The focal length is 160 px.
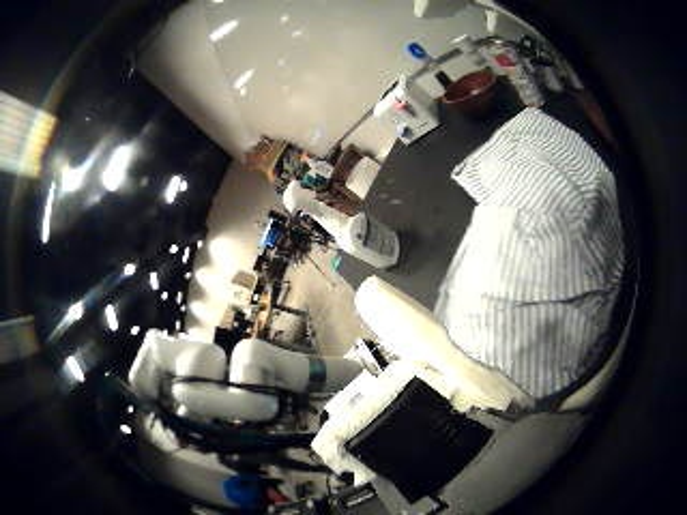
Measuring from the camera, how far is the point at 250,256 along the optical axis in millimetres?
5285

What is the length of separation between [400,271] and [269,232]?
15.903 ft

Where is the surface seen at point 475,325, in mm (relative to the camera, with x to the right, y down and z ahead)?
(178, 95, 167)

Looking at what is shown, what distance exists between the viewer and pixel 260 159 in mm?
1816

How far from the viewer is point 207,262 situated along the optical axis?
189.24 inches

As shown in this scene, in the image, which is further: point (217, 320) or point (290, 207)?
point (217, 320)

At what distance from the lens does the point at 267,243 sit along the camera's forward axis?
458.1cm

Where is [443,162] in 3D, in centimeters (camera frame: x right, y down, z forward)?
(26.4, -24.0, 34.6)

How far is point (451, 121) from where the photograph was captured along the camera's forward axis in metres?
0.35

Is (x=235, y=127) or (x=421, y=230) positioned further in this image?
(x=235, y=127)

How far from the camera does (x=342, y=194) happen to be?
137.9 cm

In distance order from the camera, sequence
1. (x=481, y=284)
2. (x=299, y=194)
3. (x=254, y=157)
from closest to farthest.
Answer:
(x=481, y=284)
(x=299, y=194)
(x=254, y=157)

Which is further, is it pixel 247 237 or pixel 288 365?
pixel 247 237

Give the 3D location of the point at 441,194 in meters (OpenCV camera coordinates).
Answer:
(0.227, -0.137, 0.325)

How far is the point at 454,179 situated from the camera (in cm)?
30.2

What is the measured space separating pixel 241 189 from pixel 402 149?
6.08 metres

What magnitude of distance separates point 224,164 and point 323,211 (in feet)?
21.37

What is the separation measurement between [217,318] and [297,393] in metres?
6.94

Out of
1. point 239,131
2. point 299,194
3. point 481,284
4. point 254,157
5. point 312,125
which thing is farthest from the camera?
point 239,131

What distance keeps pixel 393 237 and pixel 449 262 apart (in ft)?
0.50

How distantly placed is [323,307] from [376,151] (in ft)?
6.70

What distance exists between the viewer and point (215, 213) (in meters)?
4.78

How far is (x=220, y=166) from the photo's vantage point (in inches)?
165.79
